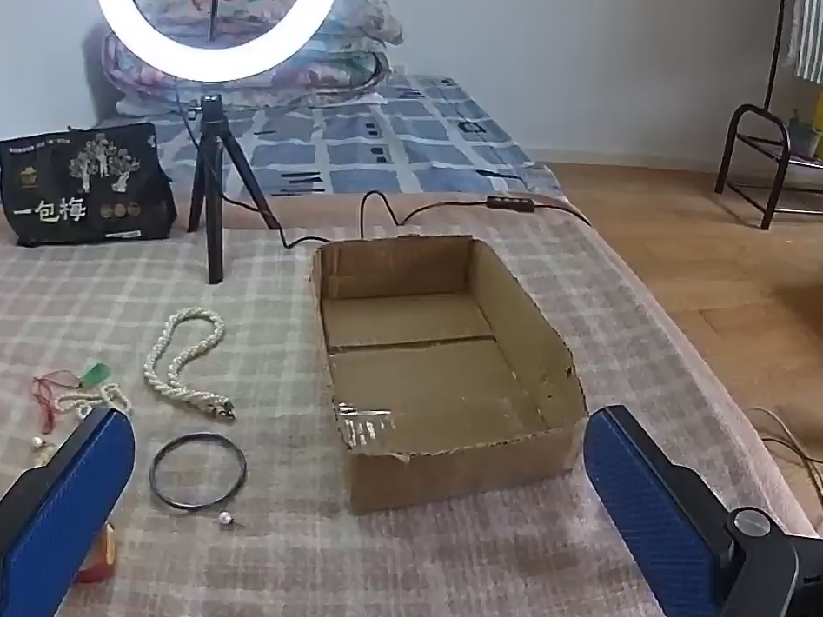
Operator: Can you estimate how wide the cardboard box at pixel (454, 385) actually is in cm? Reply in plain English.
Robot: Edge to edge, the cardboard box at pixel (454, 385) spans 18.6 centimeters.
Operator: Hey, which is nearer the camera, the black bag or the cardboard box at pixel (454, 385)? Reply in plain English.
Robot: Between the cardboard box at pixel (454, 385) and the black bag, the nearer to the camera turns out to be the cardboard box.
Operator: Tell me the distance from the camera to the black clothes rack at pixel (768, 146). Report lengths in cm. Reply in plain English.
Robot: By my estimate, the black clothes rack at pixel (768, 146) is 149.7 centimeters from the camera.
